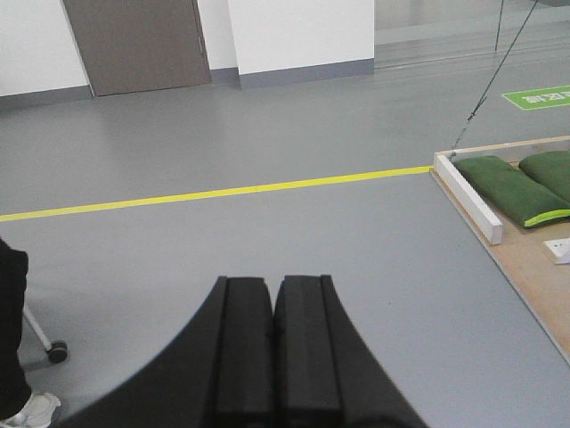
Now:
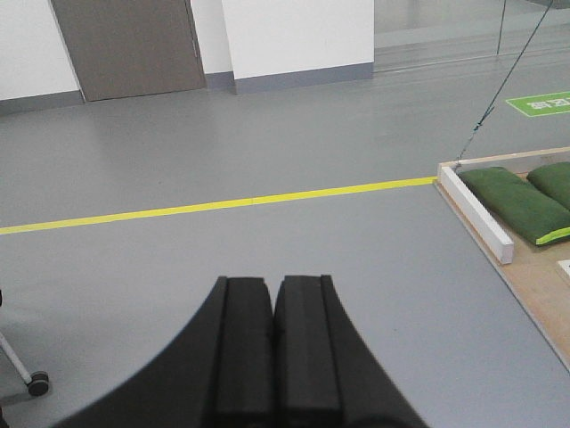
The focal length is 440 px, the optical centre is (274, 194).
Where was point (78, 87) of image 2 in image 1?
[88, 83]
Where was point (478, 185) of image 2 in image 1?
[471, 172]
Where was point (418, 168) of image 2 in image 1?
[415, 158]
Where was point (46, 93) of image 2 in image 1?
[56, 88]
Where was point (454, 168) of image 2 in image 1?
[449, 156]
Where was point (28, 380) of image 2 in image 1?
[49, 347]
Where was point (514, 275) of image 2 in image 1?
[503, 254]
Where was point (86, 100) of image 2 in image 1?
[95, 95]
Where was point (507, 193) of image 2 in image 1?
[498, 179]
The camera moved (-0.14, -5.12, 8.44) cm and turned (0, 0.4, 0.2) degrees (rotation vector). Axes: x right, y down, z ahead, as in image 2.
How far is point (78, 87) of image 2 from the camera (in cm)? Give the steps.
Match in image 1: (88, 83)
Lens distortion: small
Without the rotation = (88, 83) rotated by (0, -0.4, -0.2) degrees = (84, 83)
Shift in x = 84 − 78 = 6 px, too small to triangulate
Estimated depth ≈ 324.9 cm
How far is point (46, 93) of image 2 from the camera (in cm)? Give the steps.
Match in image 1: (56, 88)
Lens distortion: small
Without the rotation = (56, 88) rotated by (0, -0.4, -0.2) degrees = (52, 88)
Shift in x = 52 − 46 = 6 px, too small to triangulate
Estimated depth ≈ 325.7 cm
